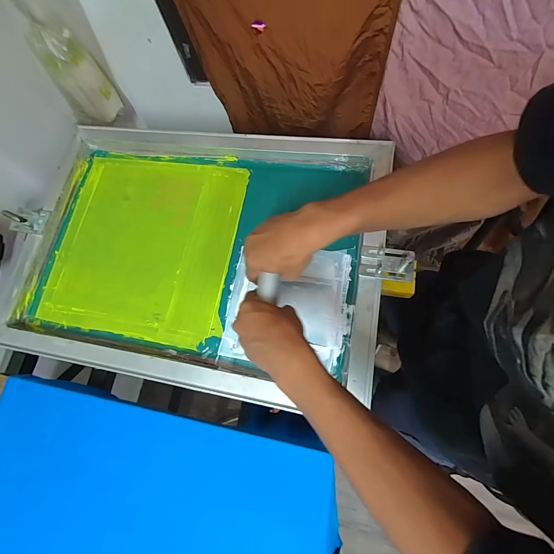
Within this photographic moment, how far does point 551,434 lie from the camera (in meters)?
0.248

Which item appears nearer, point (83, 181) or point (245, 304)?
point (245, 304)

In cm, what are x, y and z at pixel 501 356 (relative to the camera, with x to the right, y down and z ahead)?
(22.1, 7.8, 29.7)

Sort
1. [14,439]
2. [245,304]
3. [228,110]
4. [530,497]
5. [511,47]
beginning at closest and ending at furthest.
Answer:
[530,497] < [245,304] < [511,47] < [14,439] < [228,110]

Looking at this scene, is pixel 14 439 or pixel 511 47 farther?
pixel 14 439

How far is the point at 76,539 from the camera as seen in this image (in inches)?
18.68

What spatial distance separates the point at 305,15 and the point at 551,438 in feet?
2.262

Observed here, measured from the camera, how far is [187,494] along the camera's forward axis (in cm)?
53.4

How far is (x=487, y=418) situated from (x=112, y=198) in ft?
2.239

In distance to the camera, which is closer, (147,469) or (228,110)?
(147,469)

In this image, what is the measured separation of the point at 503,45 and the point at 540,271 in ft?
1.156

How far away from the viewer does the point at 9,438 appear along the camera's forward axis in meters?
0.541

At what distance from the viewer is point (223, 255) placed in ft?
1.789

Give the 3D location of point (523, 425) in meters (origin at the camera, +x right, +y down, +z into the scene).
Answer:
(0.218, 0.131, 0.267)

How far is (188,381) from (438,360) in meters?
0.362

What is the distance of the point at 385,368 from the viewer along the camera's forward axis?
4.039 ft

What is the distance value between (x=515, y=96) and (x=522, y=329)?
0.396m

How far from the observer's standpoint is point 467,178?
0.278 m

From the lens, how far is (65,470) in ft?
1.749

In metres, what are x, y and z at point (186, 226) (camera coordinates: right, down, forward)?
(-0.170, -0.095, 0.568)

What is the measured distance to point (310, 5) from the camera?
20.36 inches

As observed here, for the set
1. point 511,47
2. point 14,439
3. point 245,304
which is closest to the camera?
point 245,304

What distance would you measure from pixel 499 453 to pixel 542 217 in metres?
0.217
